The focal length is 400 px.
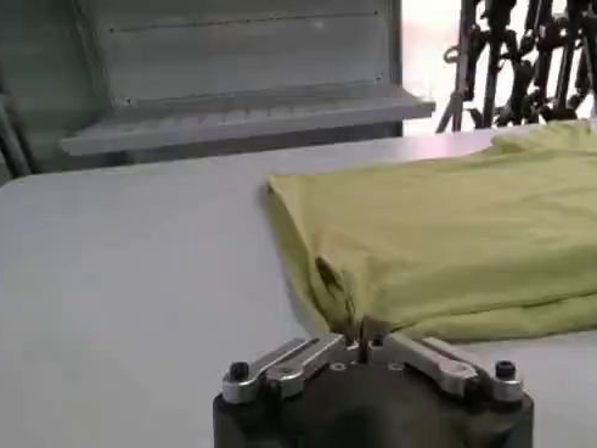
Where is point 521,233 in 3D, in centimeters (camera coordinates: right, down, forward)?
(16.7, 0.7, 28.6)

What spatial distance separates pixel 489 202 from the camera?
337 millimetres

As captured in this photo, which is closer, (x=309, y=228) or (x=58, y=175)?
(x=309, y=228)

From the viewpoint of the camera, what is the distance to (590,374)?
0.577ft

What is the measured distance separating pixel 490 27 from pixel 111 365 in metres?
1.25

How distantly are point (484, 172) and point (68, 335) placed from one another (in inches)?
15.05

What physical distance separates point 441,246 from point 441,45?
4.190ft

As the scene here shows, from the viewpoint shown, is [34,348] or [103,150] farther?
[103,150]

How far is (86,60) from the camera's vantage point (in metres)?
1.18

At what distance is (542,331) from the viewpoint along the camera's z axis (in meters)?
0.20

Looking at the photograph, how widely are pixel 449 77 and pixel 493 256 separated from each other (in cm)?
128.6

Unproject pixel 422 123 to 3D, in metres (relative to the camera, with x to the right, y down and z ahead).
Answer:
(0.453, -0.365, 1.429)

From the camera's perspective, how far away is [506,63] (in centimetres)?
109.2

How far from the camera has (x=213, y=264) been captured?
0.30m

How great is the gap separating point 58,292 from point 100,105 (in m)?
1.09

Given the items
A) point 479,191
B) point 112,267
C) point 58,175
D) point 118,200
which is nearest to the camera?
point 112,267

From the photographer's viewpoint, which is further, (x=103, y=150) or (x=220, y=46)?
(x=220, y=46)

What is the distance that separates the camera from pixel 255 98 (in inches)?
47.04

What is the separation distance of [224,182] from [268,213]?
0.10m

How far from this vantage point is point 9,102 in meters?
0.84

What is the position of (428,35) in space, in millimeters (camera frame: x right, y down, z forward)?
(439, -632, 1318)

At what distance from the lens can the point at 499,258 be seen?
0.25 meters

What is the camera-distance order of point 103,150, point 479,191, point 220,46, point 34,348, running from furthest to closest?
point 220,46, point 103,150, point 479,191, point 34,348
